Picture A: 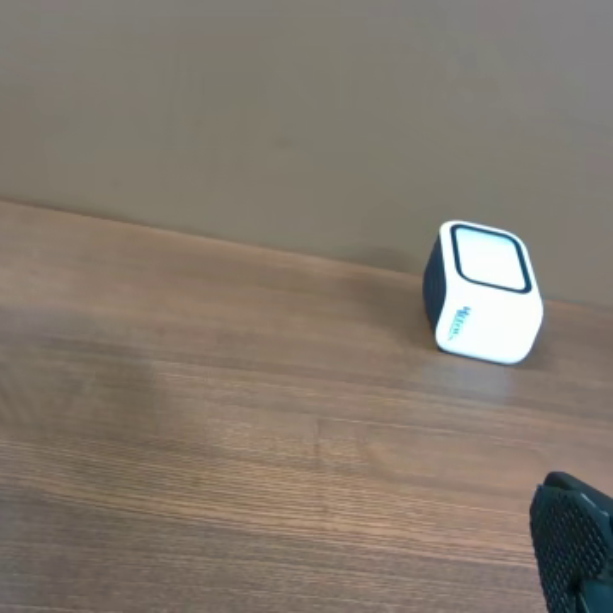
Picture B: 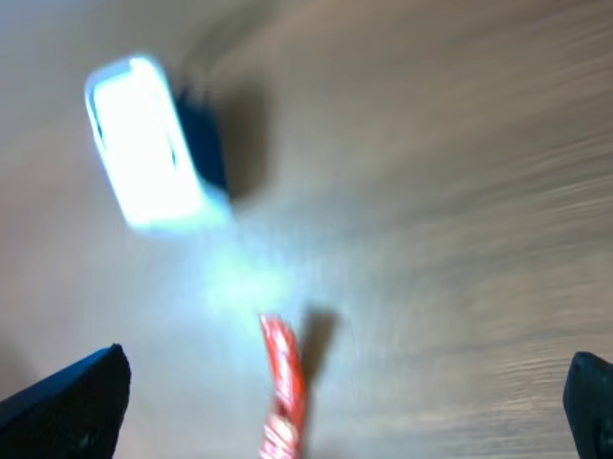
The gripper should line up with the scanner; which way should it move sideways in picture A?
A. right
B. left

A. right

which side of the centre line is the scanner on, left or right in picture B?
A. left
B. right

A. left

